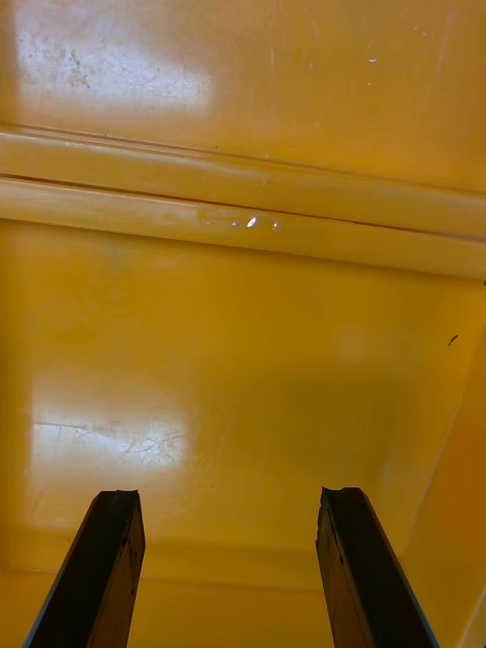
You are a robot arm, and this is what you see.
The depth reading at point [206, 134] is 20.0 centimeters.
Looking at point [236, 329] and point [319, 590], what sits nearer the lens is point [236, 329].
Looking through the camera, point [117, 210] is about 15.0 centimeters away.
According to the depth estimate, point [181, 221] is 15.1 centimeters from the camera.
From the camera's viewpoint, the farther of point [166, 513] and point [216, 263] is point [166, 513].
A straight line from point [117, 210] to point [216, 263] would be 8.0 centimeters long.
